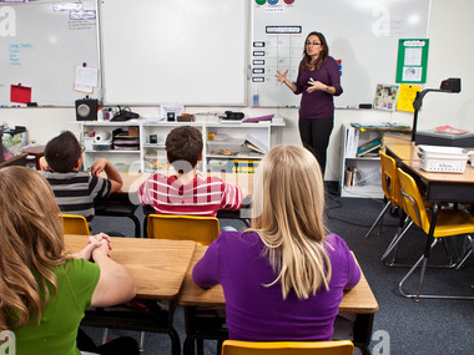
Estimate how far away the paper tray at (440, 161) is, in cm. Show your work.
Edge pixels: (418, 156), (468, 159)
Real size ≈ 31.0 cm
Apparent size = √((468 - 418)² + (159 - 156)²) = 50 px
Focal length ≈ 480 px
Distance = focal length · real size / apparent size = 480 · 31.0 / 50 = 297.6 cm
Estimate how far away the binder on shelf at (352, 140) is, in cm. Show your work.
Edge pixels: (352, 127), (350, 158)
Real size ≈ 32.1 cm
Apparent size = √((352 - 350)² + (158 - 127)²) = 31 px
Distance = focal length · real size / apparent size = 480 · 32.1 / 31 = 497.0 cm
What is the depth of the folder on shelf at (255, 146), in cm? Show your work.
Edge pixels: (244, 139), (266, 152)
Real size ≈ 27.0 cm
Apparent size = √((266 - 244)² + (152 - 139)²) = 26 px
Distance = focal length · real size / apparent size = 480 · 27.0 / 26 = 498.5 cm
